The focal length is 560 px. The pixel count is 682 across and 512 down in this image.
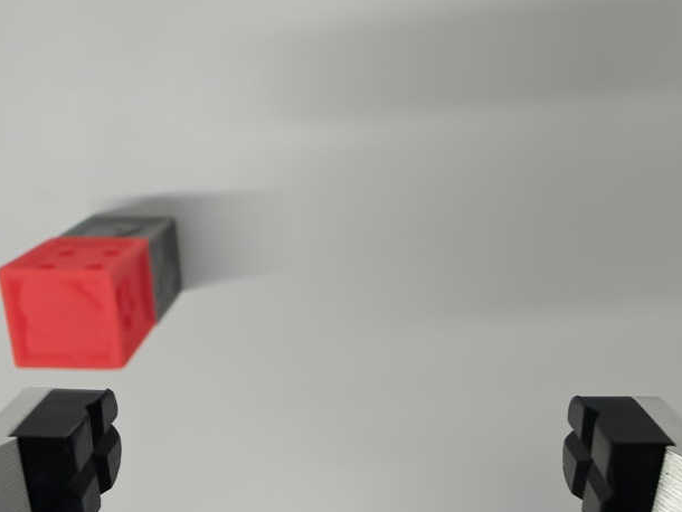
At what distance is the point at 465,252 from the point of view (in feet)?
1.257

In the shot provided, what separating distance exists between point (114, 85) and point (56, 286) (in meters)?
0.142

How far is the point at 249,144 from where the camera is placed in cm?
36.5

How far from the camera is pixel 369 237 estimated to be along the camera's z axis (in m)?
0.382

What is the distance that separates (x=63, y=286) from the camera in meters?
0.281

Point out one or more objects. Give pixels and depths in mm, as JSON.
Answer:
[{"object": "dark grey cube", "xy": [167, 264], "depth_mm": 369}, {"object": "red cube", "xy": [77, 303], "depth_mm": 284}]

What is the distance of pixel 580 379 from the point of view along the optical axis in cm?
40.9

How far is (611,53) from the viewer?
0.342 m

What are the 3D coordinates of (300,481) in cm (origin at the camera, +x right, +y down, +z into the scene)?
(-3.2, 17.6, 44.3)

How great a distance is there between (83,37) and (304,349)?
9.65 inches

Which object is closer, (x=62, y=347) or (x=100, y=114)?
(x=62, y=347)

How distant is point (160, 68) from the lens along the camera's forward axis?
0.353 m

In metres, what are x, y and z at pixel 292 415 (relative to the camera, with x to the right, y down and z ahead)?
(-0.036, 0.119, 0.425)

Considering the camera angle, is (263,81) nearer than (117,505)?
Yes

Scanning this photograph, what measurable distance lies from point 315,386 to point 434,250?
0.133m

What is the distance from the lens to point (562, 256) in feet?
1.253

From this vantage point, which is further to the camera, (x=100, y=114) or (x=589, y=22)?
(x=100, y=114)

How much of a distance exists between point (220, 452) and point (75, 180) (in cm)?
22.4
